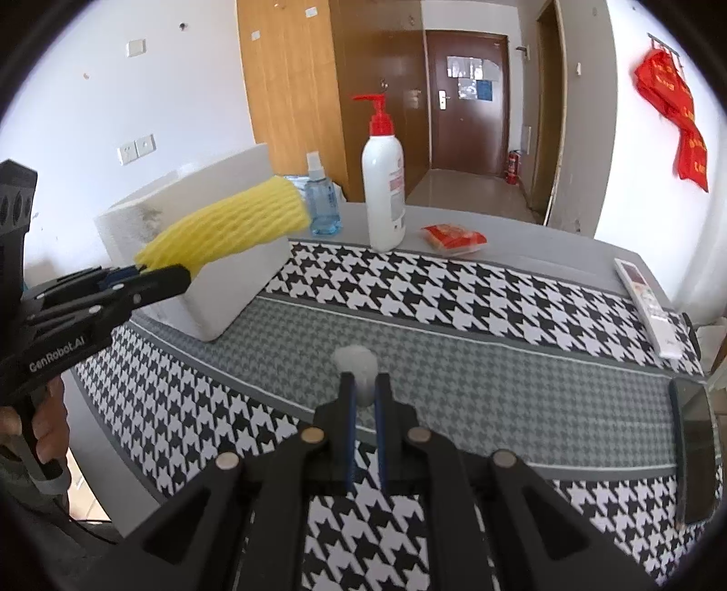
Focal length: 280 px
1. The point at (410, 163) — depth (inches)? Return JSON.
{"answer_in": 94.5}
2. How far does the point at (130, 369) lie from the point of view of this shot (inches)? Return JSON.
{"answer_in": 9.1}
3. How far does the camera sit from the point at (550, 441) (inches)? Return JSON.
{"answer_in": 5.9}
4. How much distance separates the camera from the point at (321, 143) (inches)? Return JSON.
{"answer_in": 49.1}
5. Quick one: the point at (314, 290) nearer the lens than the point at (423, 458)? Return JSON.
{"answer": false}
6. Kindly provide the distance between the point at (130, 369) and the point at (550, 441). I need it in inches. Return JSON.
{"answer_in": 16.3}
